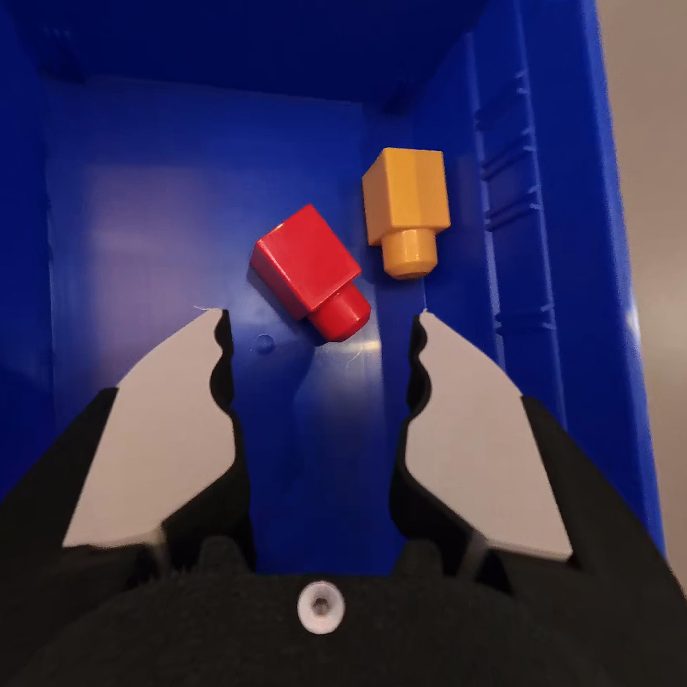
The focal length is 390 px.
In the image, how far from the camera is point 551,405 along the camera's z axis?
0.501 ft

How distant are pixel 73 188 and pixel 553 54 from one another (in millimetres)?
203

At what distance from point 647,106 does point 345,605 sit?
384 mm

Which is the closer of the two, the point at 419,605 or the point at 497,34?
the point at 419,605

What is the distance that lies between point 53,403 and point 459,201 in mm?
206

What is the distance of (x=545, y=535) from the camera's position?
0.064 metres

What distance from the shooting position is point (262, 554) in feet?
0.600

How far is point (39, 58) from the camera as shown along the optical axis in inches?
6.33

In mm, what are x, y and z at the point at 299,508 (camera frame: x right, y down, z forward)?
(-23, 82, 190)

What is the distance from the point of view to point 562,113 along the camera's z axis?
0.143 m

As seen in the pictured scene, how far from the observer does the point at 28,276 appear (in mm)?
147

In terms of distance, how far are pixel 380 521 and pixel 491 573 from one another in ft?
0.494

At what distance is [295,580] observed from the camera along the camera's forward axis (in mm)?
52

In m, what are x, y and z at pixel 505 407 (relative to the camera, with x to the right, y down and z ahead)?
(0.036, 0.015, 0.089)

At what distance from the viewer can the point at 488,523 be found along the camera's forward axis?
6.5 cm

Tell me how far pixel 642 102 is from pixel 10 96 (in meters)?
0.381

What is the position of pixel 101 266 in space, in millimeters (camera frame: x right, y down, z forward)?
(-110, -34, 169)

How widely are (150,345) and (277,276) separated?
0.222 feet

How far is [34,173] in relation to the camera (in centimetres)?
15.5

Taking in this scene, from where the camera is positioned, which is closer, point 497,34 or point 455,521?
point 455,521
